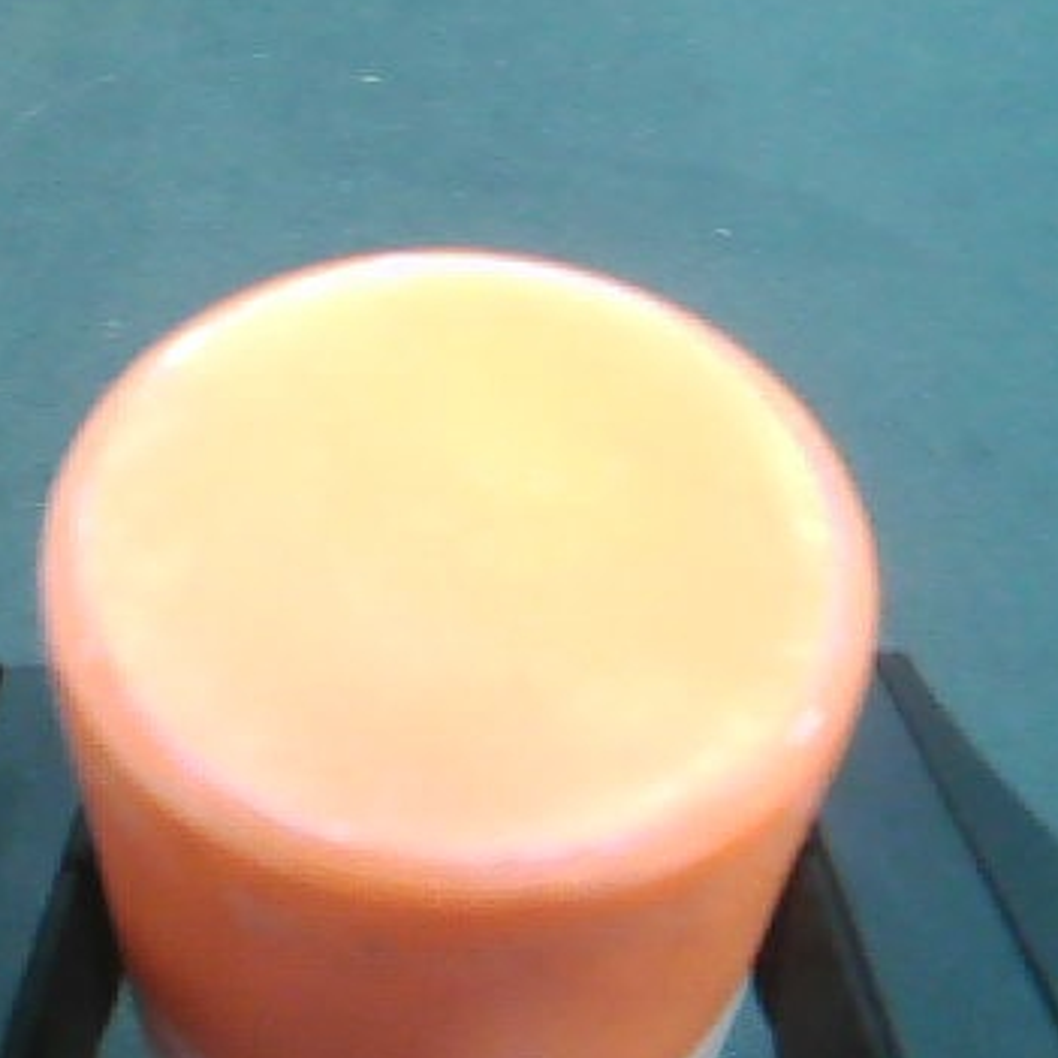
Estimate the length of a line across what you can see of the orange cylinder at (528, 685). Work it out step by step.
Actual size ≈ 4.3 cm
Endpoints: (58, 685), (869, 685)
Size in pixels = 869 - 58 = 811 px
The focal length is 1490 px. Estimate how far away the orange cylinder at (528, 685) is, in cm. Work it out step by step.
Distance = focal length × actual size / size in pixels = 1490 × 4.3 / 811 = 7.9 cm
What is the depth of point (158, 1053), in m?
0.100
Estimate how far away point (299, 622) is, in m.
0.080
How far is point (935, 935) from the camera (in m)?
0.080
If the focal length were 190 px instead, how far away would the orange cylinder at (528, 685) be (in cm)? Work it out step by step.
Distance = focal length × actual size / size in pixels = 190 × 4.3 / 811 = 1.0 cm
